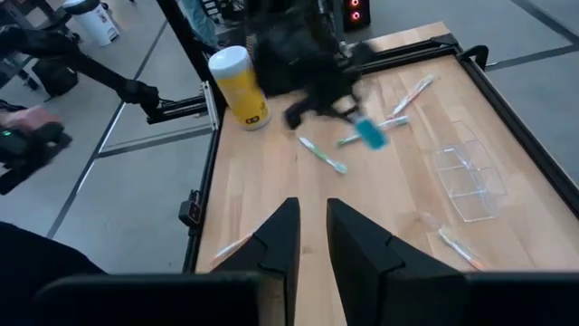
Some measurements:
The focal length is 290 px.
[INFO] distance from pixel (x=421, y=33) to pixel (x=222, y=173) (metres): 0.76
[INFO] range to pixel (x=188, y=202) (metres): 0.68
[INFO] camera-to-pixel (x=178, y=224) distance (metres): 1.79
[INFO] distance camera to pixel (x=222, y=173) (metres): 0.79
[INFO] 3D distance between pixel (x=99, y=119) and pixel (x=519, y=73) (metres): 3.54
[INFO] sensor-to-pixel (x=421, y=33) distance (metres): 0.94
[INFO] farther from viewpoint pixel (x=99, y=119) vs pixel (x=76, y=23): pixel (x=76, y=23)
